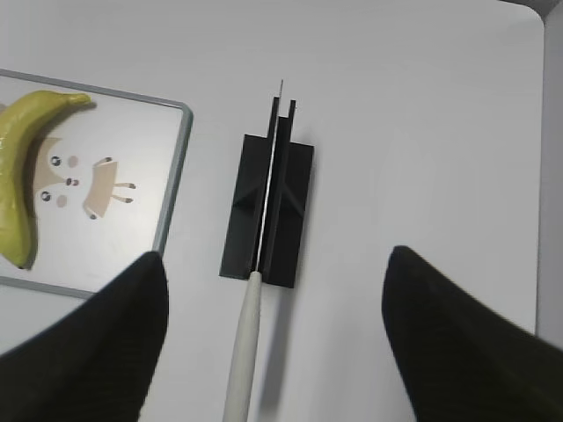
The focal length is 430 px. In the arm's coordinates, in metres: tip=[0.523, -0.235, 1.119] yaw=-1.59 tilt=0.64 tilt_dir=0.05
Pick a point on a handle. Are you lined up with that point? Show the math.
Handle: pixel (239, 389)
Spot straight below the gripper: (289, 285)
Gap right in the picture: about -0.038 m
Gap up in the picture: about -0.075 m
Picture right, in the arm's axes = (cos(yaw), sin(yaw)) = (cos(-1.59), sin(-1.59)) = (-0.019, -1.000)
Picture up, in the arm's axes = (-sin(yaw), cos(yaw)) = (1.000, -0.019)
Move = gap right * picture right + gap up * picture up = -0.038 * (-0.019, -1.000) + (-0.075) * (1.000, -0.019) = (-0.074, 0.039) m
New position = tip + move = (0.523, -0.235) + (-0.074, 0.039) = (0.449, -0.196) m
Length of the move = sqrt((-0.074)^2 + 0.039^2) = 0.084 m
Lined up (within 0.02 m)? 0.084 >= 0.02, so no
